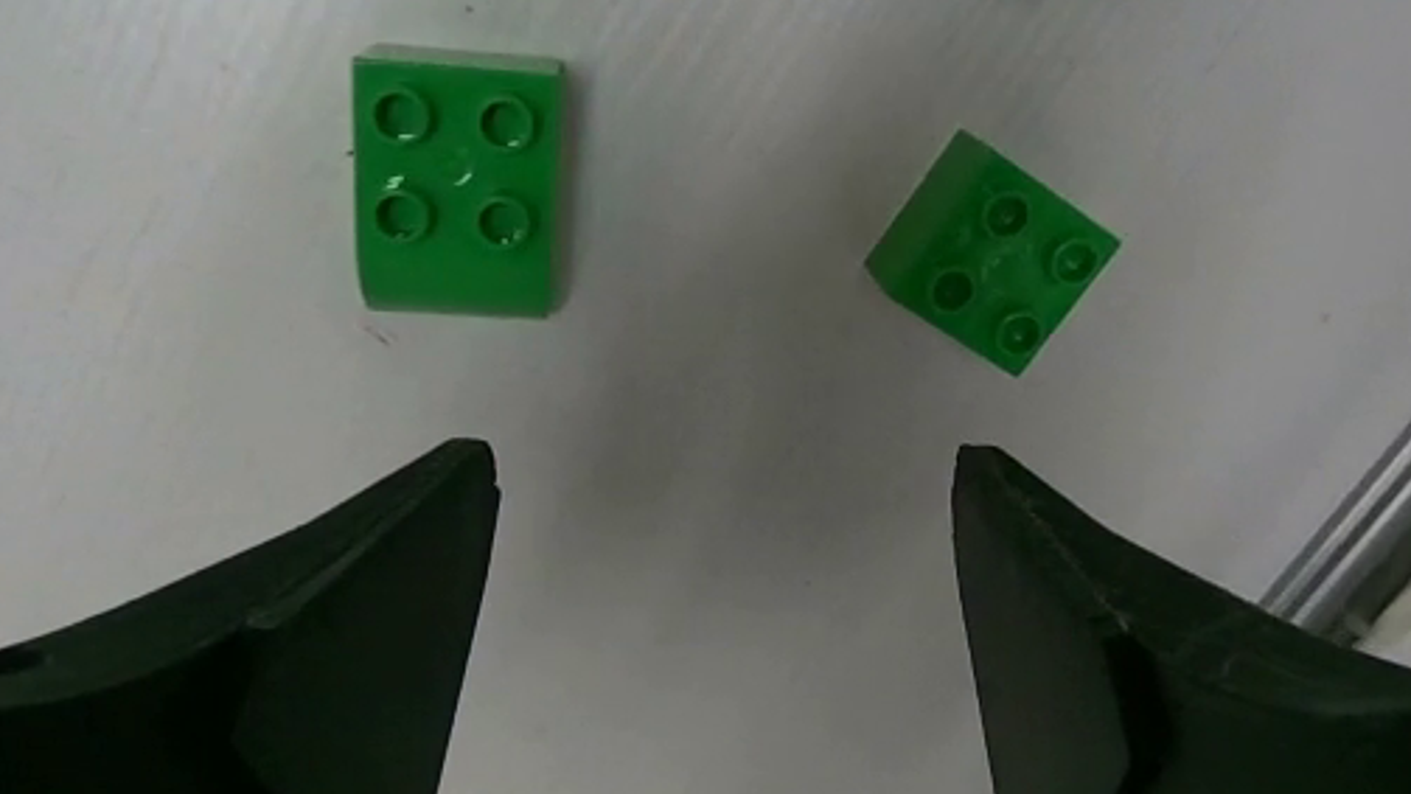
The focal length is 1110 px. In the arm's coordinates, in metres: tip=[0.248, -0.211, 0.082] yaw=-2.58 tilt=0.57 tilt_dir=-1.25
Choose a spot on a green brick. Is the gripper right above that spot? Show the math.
Green brick: at (988, 256)
Spot straight below the gripper: (681, 319)
Offset right in the picture ≈ 0.053 m
Offset up in the picture ≈ 0.015 m
Picture right, in the arm's axes = (cos(yaw), sin(yaw)) = (cos(-2.58), sin(-2.58)) = (-0.846, -0.533)
Picture up, in the arm's axes = (-sin(yaw), cos(yaw)) = (0.533, -0.846)
Move = offset right × picture right + offset up × picture up = 0.053 × (-0.846, -0.533) + 0.015 × (0.533, -0.846) = (-0.037, -0.041) m
New position = tip + move = (0.248, -0.211) + (-0.037, -0.041) = (0.211, -0.252) m
Distance to move = √((-0.037)² + (-0.041)²) = 0.055 m
Lined up (within 0.02 m)? 0.055 ≥ 0.02, so no
